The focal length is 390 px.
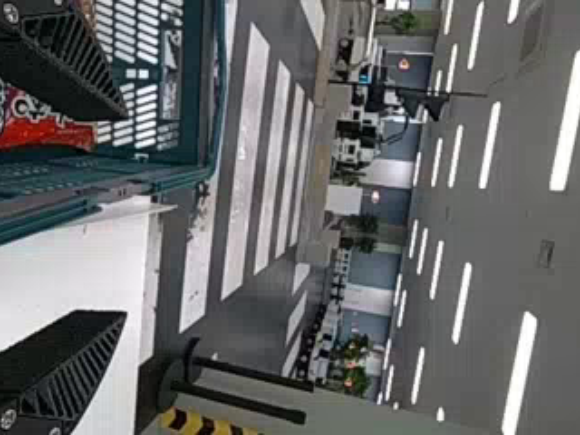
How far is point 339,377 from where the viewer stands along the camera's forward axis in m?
9.867

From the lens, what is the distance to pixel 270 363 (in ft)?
19.270

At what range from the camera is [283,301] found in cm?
614.4

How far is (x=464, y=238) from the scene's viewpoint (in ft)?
21.678

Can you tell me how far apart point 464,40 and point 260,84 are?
732.6 centimetres

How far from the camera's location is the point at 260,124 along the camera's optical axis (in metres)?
3.600

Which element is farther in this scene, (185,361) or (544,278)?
(544,278)

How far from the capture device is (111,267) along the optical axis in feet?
1.665

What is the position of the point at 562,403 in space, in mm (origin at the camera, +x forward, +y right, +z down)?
(3076, 2045, 1400)

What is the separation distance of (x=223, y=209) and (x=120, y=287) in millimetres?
2493

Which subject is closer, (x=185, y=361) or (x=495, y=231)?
(x=185, y=361)

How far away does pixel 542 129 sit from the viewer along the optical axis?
419.2cm

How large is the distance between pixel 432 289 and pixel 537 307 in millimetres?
4920

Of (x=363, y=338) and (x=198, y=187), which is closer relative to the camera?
(x=198, y=187)

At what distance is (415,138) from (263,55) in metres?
11.608

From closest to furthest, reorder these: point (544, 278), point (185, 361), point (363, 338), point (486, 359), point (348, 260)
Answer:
point (185, 361), point (544, 278), point (486, 359), point (363, 338), point (348, 260)

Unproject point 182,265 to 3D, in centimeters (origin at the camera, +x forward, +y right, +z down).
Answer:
(243.7, -68.1, 30.2)

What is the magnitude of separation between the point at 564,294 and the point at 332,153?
5399 mm

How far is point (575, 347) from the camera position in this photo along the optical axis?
302.0cm

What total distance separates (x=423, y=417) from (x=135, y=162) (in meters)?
3.086

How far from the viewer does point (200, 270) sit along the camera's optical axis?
2732 millimetres

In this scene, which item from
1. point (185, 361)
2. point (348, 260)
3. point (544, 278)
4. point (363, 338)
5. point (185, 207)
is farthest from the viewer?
point (348, 260)

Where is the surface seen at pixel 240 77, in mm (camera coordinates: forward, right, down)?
(2949, -381, -1066)
